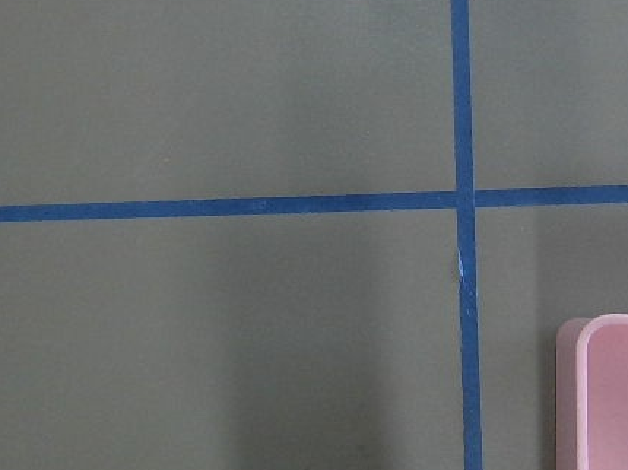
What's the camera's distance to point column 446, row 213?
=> Approximately 38.4 cm.
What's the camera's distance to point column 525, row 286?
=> Approximately 37.4 cm.
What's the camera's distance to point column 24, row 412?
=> Approximately 42.5 cm.
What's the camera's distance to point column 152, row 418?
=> Approximately 41.1 cm.
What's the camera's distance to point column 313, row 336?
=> Approximately 39.5 cm.
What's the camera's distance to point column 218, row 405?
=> Approximately 40.4 cm.
